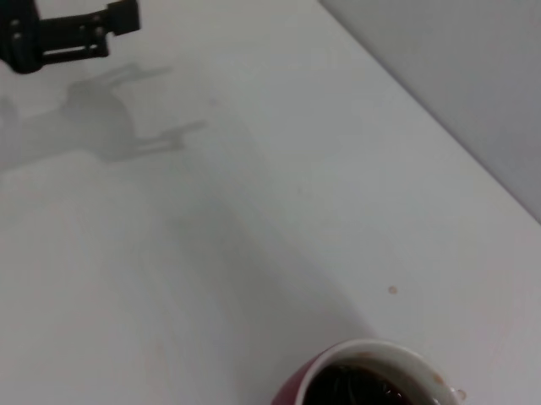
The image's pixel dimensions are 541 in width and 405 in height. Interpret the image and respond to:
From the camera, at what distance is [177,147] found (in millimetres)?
402

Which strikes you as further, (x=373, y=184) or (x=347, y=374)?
(x=373, y=184)

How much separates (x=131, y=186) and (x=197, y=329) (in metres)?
0.120

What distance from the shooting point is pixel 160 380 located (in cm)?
29.9

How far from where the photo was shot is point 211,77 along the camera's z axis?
17.88 inches

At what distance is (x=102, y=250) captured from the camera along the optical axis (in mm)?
341

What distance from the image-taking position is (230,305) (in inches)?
13.06

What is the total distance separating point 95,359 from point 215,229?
0.375ft

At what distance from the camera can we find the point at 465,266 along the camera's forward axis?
379 millimetres

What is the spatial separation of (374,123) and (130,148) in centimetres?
20.8

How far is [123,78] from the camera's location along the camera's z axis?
436mm

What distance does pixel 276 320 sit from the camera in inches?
13.02

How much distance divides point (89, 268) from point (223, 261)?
8.6 centimetres

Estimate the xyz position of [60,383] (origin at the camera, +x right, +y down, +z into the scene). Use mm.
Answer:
(-121, 101, 289)

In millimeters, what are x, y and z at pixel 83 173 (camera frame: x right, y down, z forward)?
(-140, -22, 374)

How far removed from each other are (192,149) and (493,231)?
0.243 metres

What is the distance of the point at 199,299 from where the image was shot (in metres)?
0.331

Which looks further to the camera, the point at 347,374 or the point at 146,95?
the point at 146,95

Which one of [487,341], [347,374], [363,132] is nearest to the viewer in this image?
[347,374]

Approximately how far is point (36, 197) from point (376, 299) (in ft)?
0.800

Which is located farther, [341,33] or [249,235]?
[341,33]

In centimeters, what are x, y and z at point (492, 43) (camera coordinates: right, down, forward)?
(15.8, -11.8, 37.8)

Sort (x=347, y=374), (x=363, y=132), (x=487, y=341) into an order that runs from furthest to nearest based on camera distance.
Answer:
(x=363, y=132)
(x=487, y=341)
(x=347, y=374)
